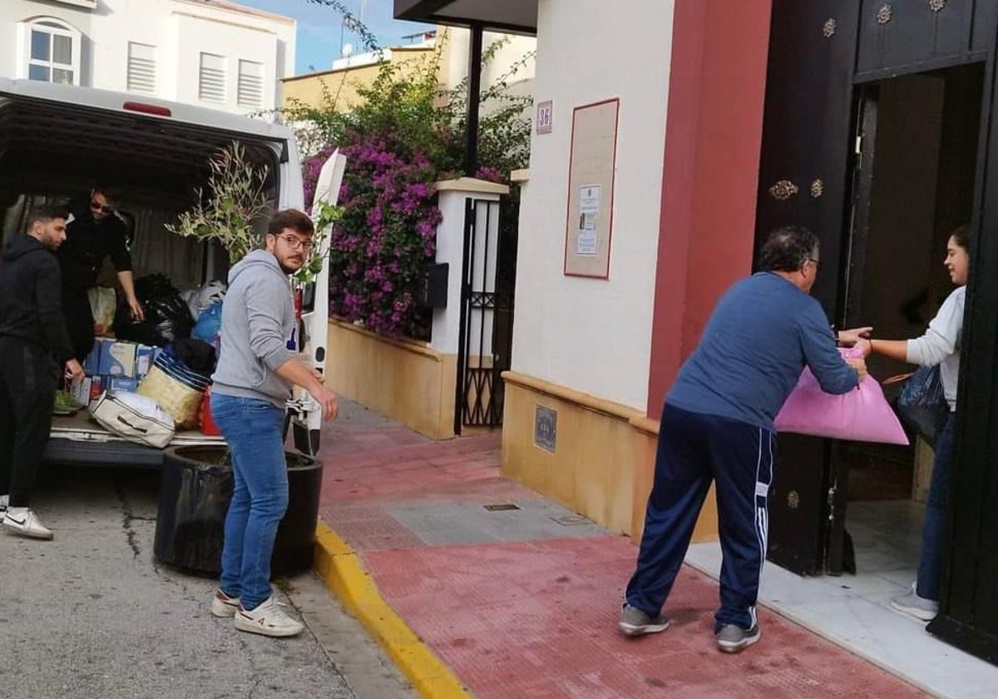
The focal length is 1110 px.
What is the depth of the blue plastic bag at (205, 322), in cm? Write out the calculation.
Edges: (216, 300), (209, 343)
Actual size ≈ 30.2 cm
Size in the image = √((216 - 209)² + (343 - 300)²) = 44 px
Distance from the camera = focal length × actual size / size in the image = 1110 × 30.2 / 44 = 761.9 cm
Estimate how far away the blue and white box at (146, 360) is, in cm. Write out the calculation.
Edges: (140, 344), (140, 379)
Actual size ≈ 23.7 cm
Size in the image = 379 - 344 = 35 px
Distance from the camera = focal length × actual size / size in the image = 1110 × 23.7 / 35 = 751.6 cm
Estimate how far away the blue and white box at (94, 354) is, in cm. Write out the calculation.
Edges: (99, 338), (91, 376)
Actual size ≈ 26.4 cm
Size in the image = √((99 - 91)² + (376 - 338)²) = 39 px
Distance from the camera = focal length × actual size / size in the image = 1110 × 26.4 / 39 = 751.4 cm
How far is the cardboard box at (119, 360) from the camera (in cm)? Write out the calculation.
Edges: (98, 358), (136, 358)
Actual size ≈ 25.5 cm
Size in the image = 136 - 98 = 38 px
Distance from the camera = focal length × actual size / size in the image = 1110 × 25.5 / 38 = 744.9 cm
